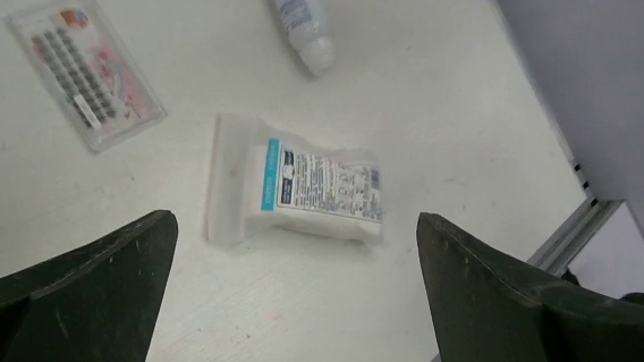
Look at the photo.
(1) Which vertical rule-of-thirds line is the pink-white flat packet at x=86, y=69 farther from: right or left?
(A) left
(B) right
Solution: (B) right
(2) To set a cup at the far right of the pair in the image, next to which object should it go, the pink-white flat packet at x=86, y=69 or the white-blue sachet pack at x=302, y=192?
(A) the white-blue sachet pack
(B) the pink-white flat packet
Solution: (A) the white-blue sachet pack
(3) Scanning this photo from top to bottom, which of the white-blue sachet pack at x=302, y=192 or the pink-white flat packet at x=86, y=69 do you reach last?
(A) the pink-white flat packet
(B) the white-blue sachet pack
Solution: (B) the white-blue sachet pack
